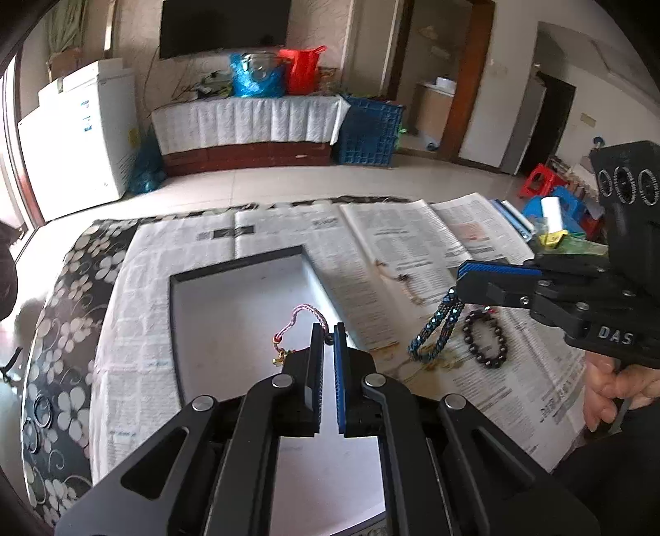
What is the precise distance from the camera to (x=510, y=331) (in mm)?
295

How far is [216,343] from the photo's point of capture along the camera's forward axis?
9.60 inches

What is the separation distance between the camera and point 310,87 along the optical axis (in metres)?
1.270

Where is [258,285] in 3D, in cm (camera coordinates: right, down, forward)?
(-8.4, 1.8, 30.6)

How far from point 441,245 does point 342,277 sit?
0.210m

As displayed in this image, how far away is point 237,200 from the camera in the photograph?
49.52 inches

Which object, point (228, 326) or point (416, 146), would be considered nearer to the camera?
point (228, 326)

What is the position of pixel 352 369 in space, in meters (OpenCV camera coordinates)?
(0.009, 0.036, 0.087)

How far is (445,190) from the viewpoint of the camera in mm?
1734

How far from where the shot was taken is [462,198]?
1.744ft

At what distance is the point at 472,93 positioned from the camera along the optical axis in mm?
1680

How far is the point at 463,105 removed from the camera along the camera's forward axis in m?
1.848

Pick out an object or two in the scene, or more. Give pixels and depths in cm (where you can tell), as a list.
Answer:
- pink corded bracelet (307, 311)
- table (74, 289)
- black bead bracelet (485, 340)
- blue-black beaded bracelet (437, 330)
- shallow dark-rimmed tray (182, 285): 26.1 cm

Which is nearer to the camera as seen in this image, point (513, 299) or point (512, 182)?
point (513, 299)

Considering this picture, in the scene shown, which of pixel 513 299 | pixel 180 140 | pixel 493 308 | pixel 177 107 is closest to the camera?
pixel 513 299

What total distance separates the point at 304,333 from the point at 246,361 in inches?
2.75

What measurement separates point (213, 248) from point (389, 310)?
10.29 inches

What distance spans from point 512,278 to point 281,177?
1.530m
